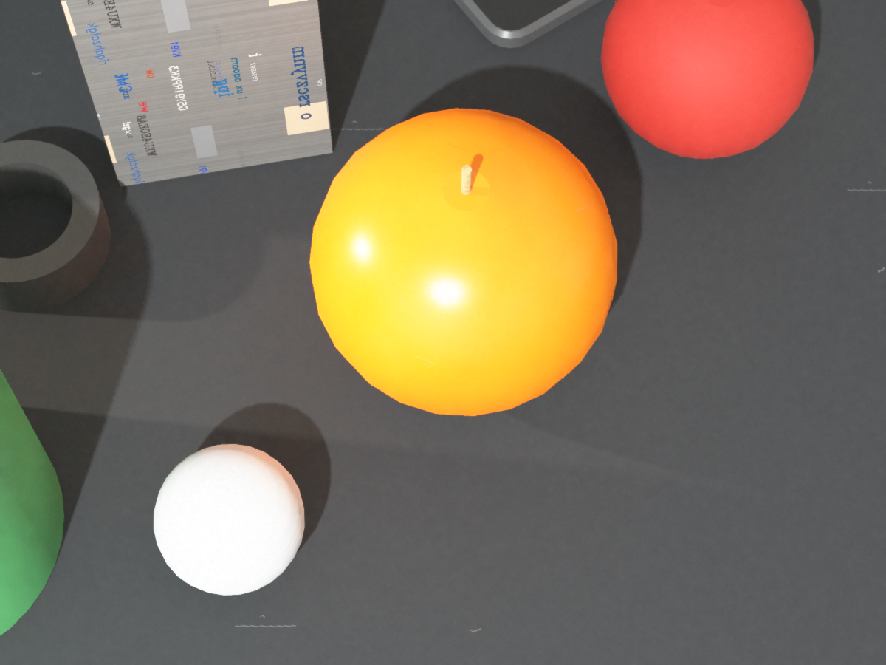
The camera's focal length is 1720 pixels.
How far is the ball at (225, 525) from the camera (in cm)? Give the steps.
Real span ≈ 3.9 cm
Opposite edges: (195, 586), (262, 451)
Span in the image = √((262 − 195)² + (586 − 451)²) = 151 px
Distance from the camera = focal length × real span ÷ span in the image = 1720 × 3.9 ÷ 151 = 44.4 cm
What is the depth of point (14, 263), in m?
0.49
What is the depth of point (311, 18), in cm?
46.6
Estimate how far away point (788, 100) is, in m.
0.49
